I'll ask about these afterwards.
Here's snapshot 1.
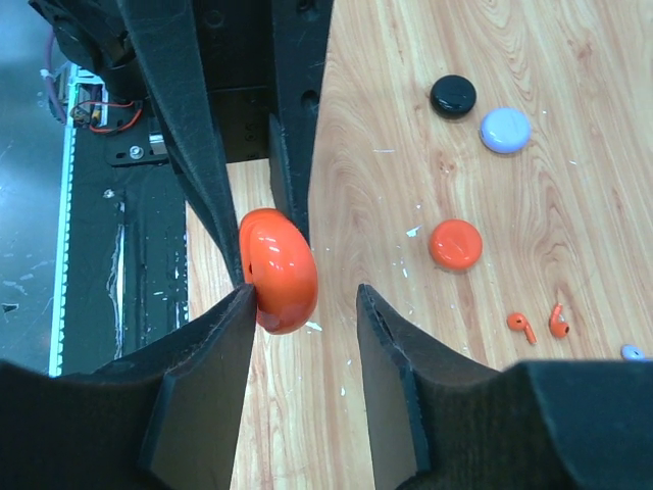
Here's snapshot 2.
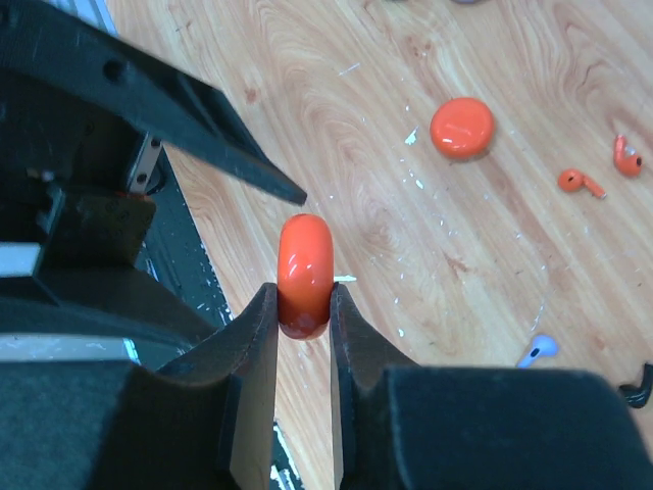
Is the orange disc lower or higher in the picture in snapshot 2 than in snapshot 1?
higher
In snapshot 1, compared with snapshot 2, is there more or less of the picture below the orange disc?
less
